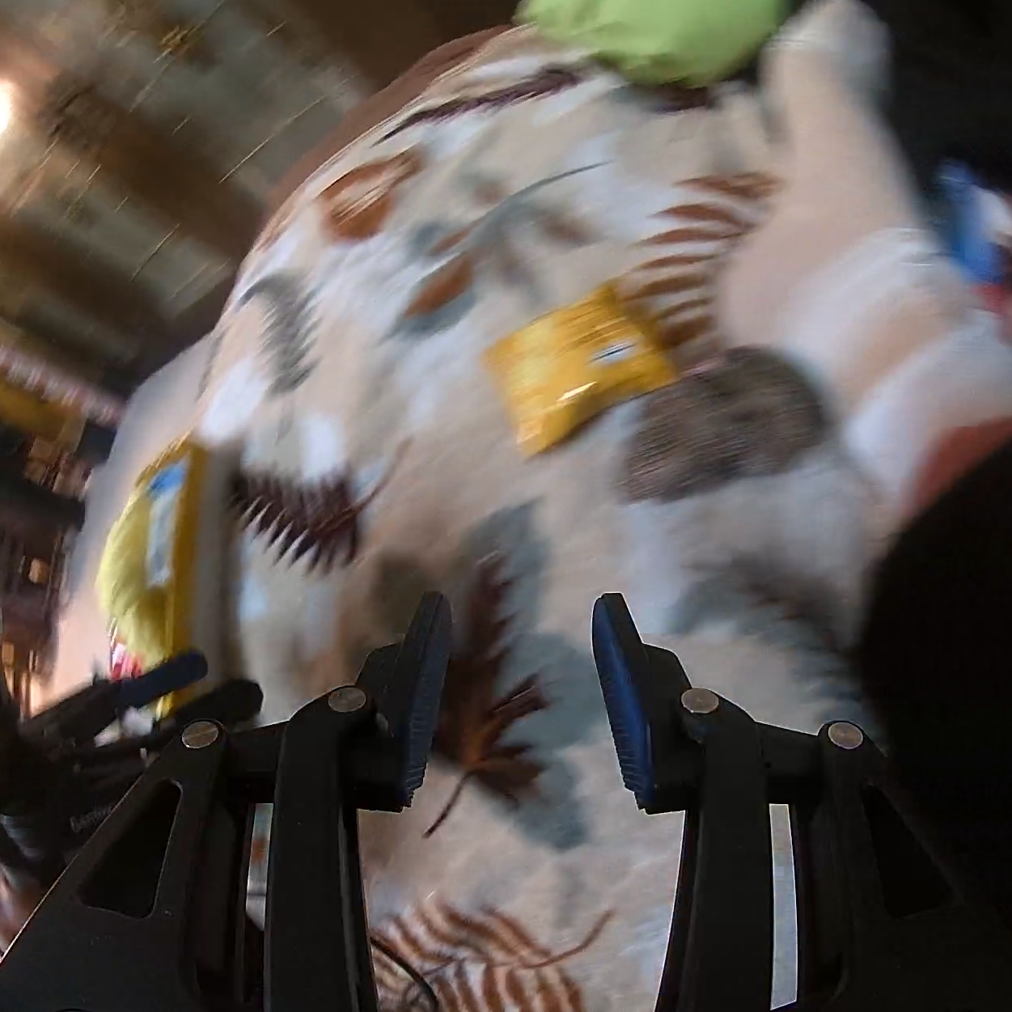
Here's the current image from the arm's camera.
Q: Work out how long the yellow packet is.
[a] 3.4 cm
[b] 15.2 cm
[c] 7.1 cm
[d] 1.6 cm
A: [c] 7.1 cm
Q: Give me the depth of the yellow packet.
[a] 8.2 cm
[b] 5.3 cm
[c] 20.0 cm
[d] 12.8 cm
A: [c] 20.0 cm
